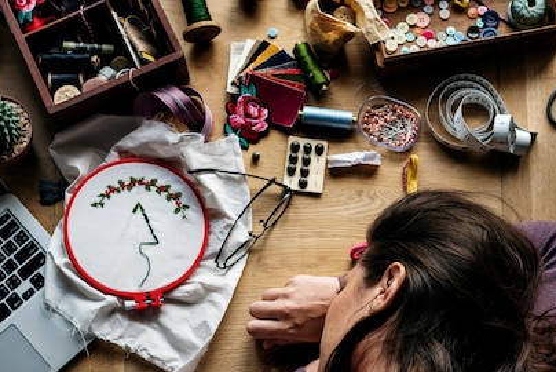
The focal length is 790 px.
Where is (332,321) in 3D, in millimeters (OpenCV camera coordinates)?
(76, 190, 1111)

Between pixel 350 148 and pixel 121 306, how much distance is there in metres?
0.49

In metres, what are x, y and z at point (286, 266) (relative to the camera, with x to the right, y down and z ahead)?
(0.02, 0.14, 1.40)

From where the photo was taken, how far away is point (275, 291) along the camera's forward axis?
1338mm

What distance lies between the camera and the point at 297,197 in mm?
1424

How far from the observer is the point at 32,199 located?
1.42m

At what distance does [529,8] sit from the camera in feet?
4.66

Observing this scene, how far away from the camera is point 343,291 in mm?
1116

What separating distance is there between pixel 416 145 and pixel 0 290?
773mm

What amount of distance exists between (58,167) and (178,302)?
0.33 meters

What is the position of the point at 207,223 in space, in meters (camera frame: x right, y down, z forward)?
(-0.12, 0.07, 1.39)

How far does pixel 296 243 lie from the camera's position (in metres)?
1.41

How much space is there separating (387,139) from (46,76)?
2.04 feet

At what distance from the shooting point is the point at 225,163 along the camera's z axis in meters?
1.42

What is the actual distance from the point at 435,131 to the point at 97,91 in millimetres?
601

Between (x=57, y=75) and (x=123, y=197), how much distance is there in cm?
25

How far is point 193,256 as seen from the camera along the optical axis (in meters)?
1.37

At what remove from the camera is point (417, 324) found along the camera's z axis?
3.32 ft
